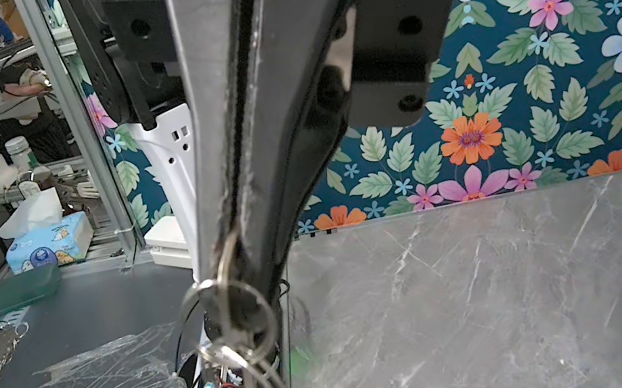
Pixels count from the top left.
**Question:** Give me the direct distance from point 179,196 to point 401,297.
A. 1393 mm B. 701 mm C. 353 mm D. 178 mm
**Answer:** C

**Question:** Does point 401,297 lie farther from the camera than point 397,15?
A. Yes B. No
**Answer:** A

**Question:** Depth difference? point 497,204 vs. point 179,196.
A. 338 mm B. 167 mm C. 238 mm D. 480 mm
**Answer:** A

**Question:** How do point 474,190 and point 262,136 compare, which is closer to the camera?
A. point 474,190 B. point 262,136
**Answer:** B

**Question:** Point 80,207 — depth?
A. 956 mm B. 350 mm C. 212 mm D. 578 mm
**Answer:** A

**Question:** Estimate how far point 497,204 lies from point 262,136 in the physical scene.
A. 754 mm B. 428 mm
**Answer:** A

